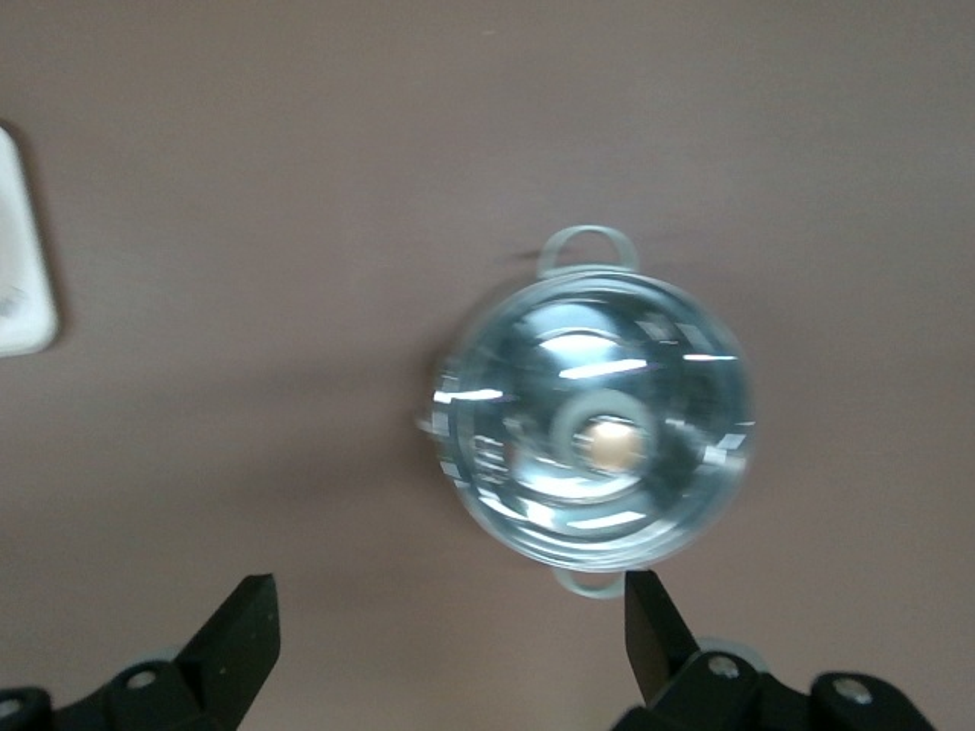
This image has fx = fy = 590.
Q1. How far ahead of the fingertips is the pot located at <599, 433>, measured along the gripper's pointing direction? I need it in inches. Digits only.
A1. 9.9

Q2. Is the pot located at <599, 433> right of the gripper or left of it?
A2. right

